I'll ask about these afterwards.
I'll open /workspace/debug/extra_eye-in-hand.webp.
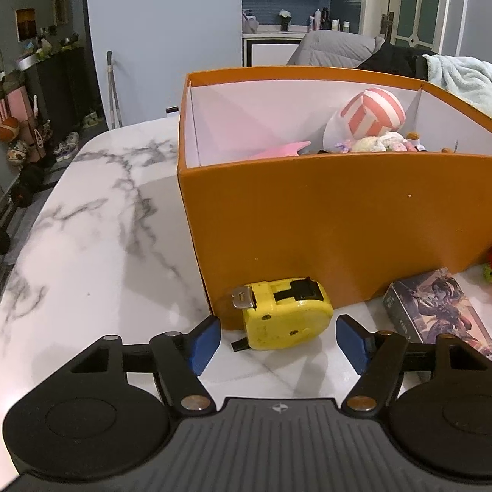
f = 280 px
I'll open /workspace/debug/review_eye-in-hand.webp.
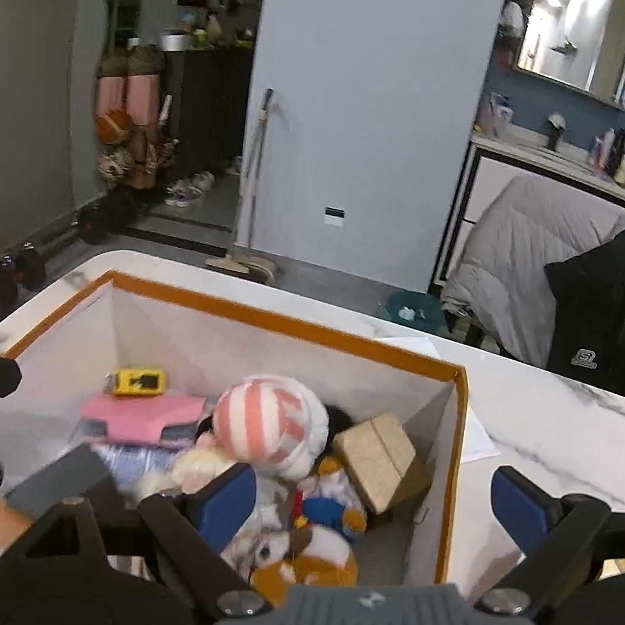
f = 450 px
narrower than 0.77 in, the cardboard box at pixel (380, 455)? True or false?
False.
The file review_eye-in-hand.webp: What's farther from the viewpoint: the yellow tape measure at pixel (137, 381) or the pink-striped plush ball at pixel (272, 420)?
The yellow tape measure.
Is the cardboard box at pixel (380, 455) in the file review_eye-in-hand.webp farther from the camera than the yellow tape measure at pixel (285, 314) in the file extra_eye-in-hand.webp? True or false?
True.
